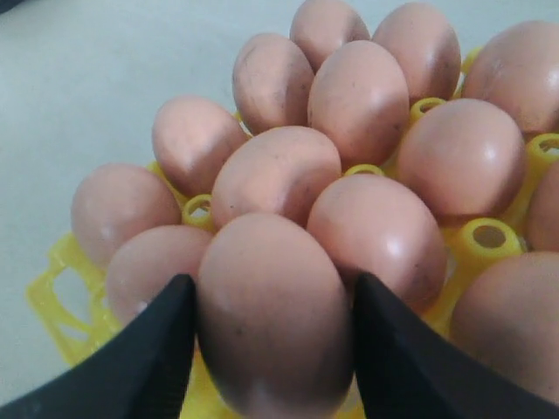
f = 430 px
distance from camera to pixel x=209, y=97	0.326 meters
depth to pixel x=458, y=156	0.141 meters
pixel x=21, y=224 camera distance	0.280 meters
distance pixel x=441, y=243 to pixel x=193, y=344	0.078 meters
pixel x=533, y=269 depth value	0.114 meters
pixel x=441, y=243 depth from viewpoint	0.131 meters
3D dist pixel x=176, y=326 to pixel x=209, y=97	0.254 meters
